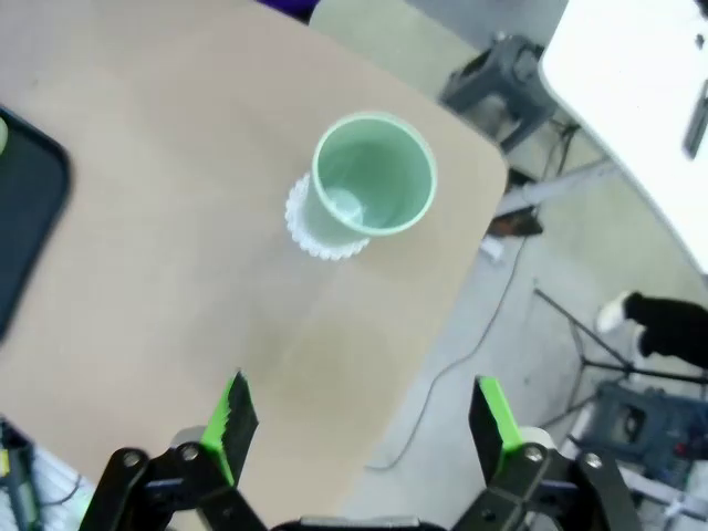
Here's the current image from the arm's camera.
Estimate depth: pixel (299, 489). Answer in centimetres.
39.8 cm

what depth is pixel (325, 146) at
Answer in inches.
10.8 in

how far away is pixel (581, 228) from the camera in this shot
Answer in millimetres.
1666 mm

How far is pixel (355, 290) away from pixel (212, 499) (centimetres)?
34.6 cm

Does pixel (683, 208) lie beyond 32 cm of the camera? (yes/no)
yes

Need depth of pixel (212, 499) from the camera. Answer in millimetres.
80 mm

